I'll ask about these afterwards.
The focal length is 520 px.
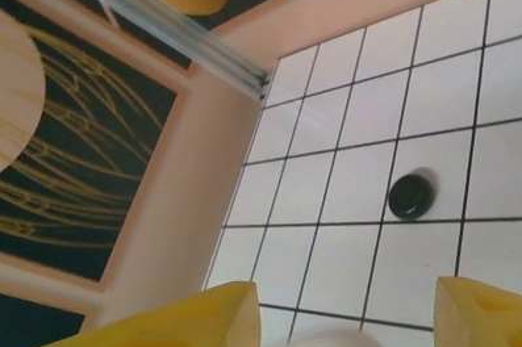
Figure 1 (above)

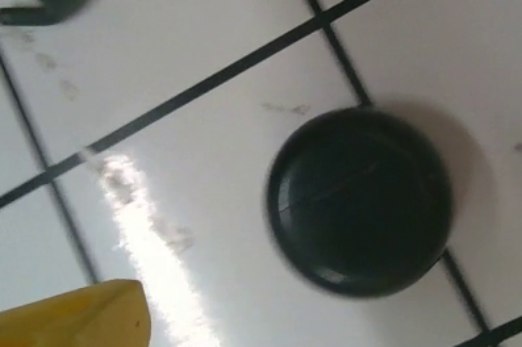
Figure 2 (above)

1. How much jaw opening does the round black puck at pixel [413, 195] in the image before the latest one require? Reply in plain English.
The width across the round black puck at pixel [413, 195] in the image before the latest one works out to 48 millimeters.
